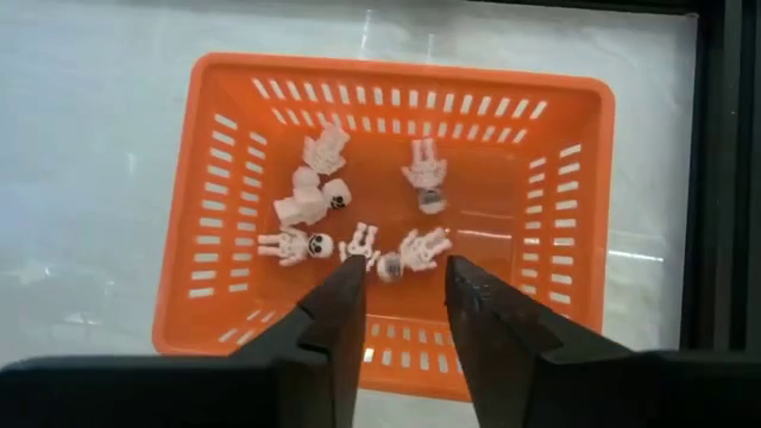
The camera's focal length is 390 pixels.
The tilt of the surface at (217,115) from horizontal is 75°.
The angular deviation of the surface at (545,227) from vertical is 9°.
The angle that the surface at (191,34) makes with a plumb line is 90°.
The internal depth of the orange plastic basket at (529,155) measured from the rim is 5 cm.
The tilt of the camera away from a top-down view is 6°.
